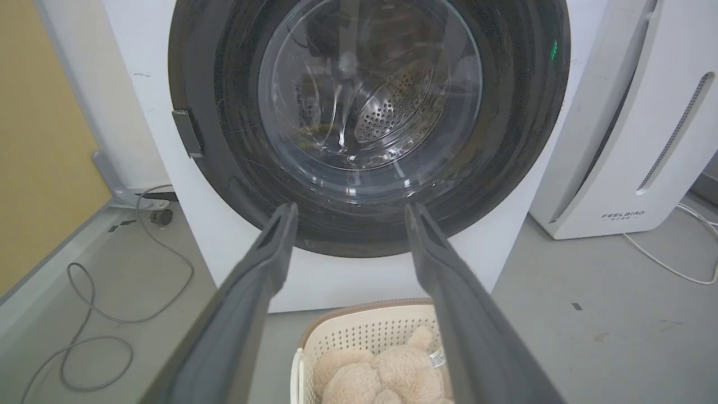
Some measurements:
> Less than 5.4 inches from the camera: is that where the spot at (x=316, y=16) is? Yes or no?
No.
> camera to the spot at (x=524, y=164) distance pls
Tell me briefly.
The camera is 15.6 inches from the spot at (x=524, y=164).
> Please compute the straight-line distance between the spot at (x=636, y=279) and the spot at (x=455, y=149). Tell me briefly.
They're about 28.9 inches apart.
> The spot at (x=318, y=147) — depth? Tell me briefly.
Looks like 17.6 inches.
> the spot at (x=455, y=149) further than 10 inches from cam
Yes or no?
Yes.
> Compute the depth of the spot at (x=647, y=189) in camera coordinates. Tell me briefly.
It's roughly 28.2 inches from the lens.
